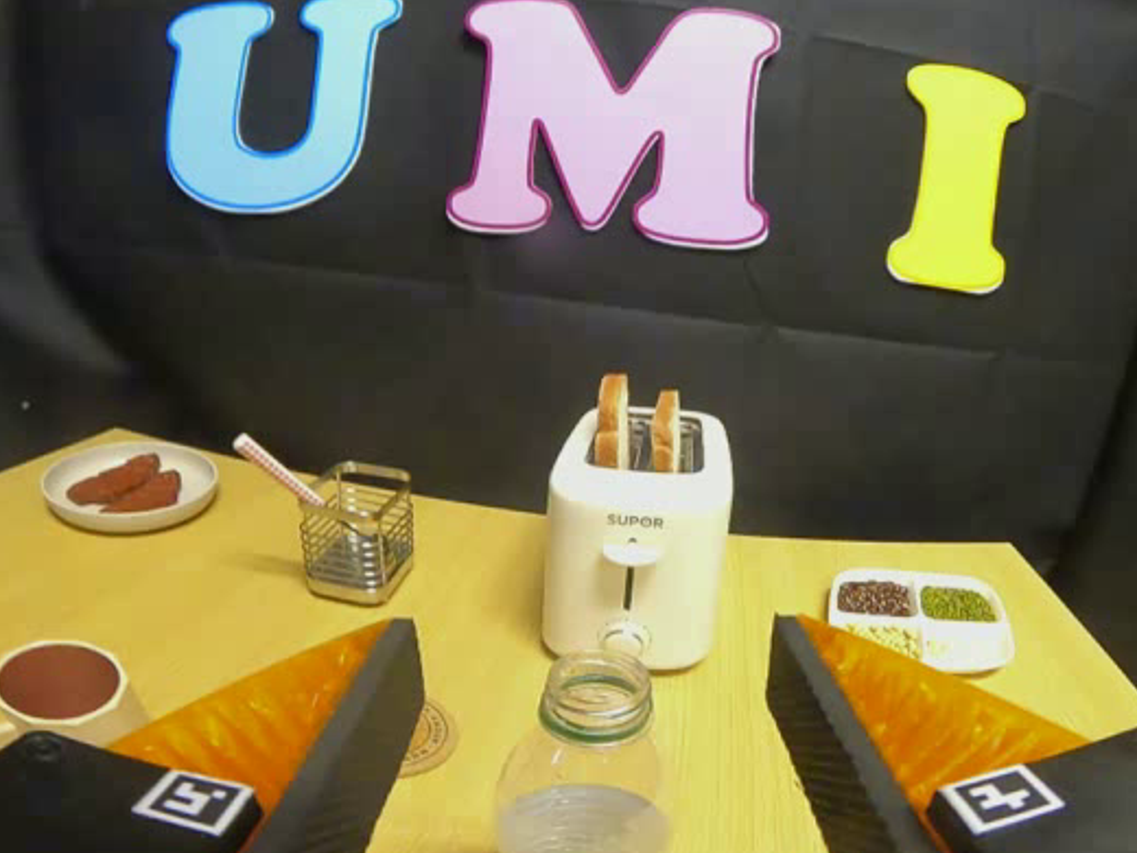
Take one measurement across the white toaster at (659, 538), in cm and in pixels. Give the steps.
Physical size ≈ 10.7 cm
Opposite edges: (547, 529), (724, 544)
Size in pixels = √((724 − 547)² + (544 − 529)²) = 178 px
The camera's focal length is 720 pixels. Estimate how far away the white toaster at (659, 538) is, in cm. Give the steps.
Distance = focal length × physical size / size in pixels = 720 × 10.7 / 178 = 43.3 cm
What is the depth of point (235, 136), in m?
0.729
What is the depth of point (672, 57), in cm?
69.8
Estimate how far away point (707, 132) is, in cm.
70.6
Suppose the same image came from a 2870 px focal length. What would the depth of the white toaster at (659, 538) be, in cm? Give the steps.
Distance = focal length × physical size / size in pixels = 2870 × 10.7 / 178 = 172.5 cm
